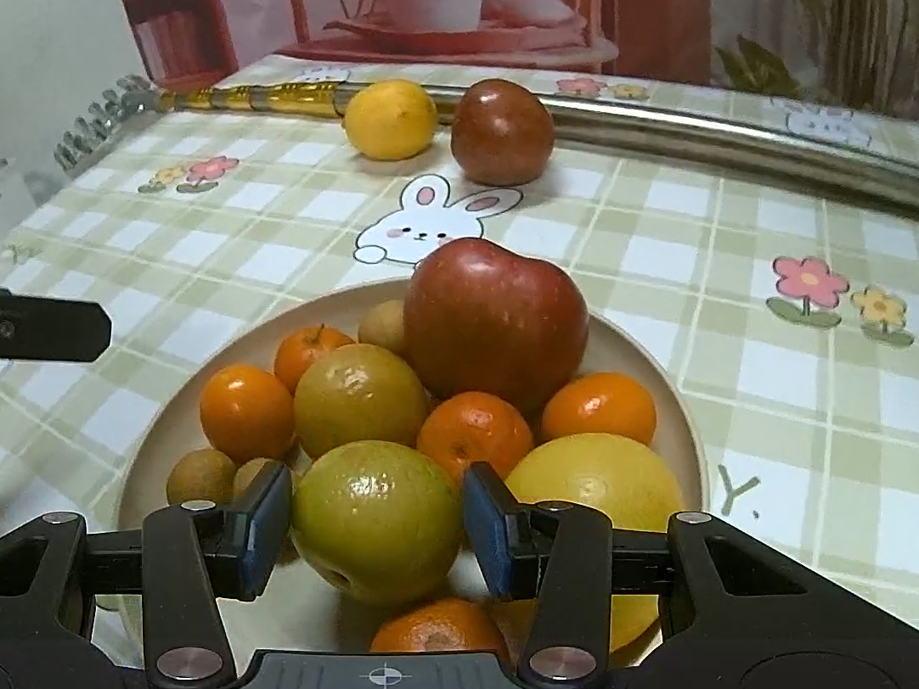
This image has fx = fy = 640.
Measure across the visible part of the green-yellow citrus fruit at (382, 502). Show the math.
Actual size ≈ 3.8 cm
Edges: (339, 593), (409, 447)
Apparent size = √((409 - 339)² + (593 - 447)²) = 162 px
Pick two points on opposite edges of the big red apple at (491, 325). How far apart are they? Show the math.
Actual size ≈ 6.6 cm
Edges: (403, 303), (584, 349)
Apparent size = √((584 - 403)² + (349 - 303)²) = 187 px
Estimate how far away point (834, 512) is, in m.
0.174
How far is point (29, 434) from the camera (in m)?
0.284
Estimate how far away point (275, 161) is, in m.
0.457
